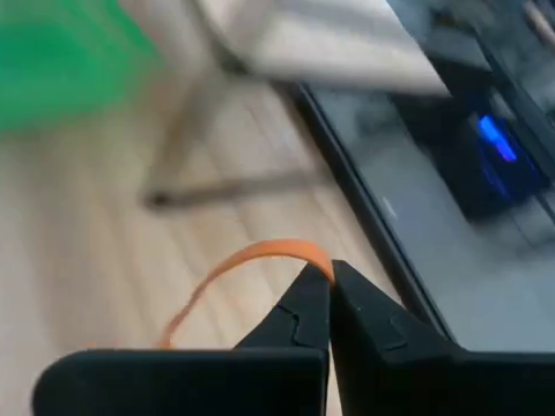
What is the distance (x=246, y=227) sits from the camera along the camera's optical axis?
1.026 ft

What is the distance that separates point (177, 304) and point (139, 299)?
0.02m

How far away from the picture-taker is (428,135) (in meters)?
2.18

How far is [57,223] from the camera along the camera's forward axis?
241mm

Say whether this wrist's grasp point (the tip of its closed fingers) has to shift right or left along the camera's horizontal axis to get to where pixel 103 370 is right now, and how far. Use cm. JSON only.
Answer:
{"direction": "left", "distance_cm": 3.2}

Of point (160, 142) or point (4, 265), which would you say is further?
point (160, 142)

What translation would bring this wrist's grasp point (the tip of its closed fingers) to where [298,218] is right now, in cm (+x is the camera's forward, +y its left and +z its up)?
(23.7, -0.4, 0.9)

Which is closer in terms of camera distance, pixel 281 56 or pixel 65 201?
pixel 281 56

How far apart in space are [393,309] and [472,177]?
2.29 metres

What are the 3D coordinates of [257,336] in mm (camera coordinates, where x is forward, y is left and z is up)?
(63, 3, -22)

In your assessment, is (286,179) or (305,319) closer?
(305,319)

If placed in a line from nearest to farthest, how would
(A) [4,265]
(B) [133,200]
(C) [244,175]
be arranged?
(A) [4,265], (B) [133,200], (C) [244,175]

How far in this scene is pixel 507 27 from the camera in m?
2.07

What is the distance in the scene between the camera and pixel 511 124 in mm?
2000

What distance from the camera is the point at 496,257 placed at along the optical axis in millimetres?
1830

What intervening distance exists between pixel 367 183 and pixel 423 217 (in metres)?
1.55

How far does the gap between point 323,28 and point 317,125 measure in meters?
0.18

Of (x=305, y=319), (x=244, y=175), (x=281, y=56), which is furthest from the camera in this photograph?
(x=244, y=175)

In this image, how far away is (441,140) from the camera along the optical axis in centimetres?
214.2

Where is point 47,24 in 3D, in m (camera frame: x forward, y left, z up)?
(0.302, 0.179, 0.144)

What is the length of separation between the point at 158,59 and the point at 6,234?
0.21 metres

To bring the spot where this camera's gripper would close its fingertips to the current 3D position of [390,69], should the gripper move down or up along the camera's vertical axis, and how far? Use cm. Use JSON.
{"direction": "up", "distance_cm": 11.3}

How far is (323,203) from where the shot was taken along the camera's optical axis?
1.218ft

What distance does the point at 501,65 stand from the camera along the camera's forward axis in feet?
7.00

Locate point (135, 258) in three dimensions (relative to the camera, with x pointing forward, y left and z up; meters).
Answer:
(0.254, 0.094, -0.033)

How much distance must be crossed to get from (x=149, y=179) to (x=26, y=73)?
0.12 metres

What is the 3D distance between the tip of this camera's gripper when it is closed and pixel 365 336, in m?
0.04
